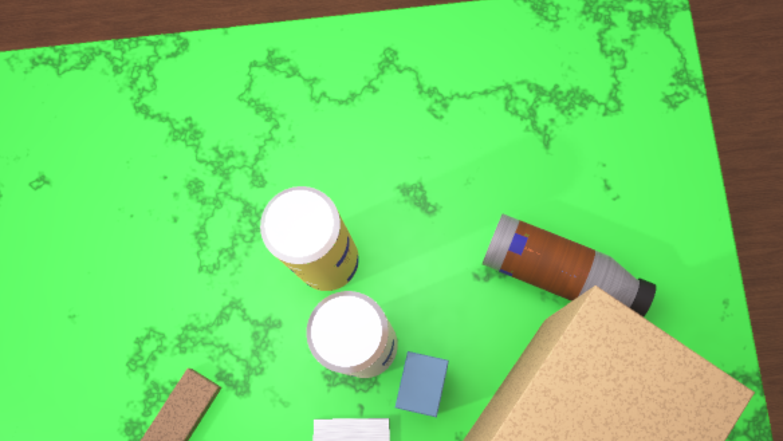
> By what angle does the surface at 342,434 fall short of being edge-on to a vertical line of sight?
90°
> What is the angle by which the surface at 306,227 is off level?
0°
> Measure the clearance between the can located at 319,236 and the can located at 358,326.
0.025 m
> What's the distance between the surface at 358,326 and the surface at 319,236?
0.065 m
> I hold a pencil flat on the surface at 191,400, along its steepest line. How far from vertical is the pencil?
90°
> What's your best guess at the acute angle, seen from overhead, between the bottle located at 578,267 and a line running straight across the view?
23°
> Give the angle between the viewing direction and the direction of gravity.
14°
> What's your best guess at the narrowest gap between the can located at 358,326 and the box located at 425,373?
0.012 m
